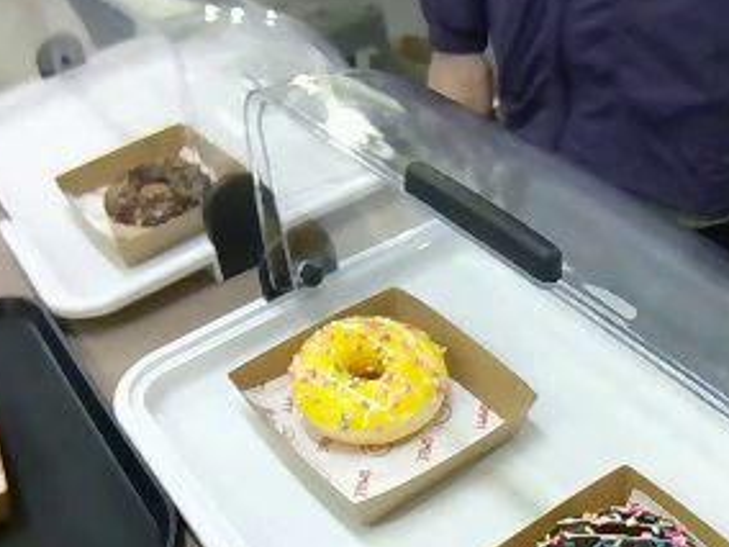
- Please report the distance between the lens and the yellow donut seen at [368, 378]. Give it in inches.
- 21.0 inches
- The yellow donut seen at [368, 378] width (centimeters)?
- 8.8 centimeters
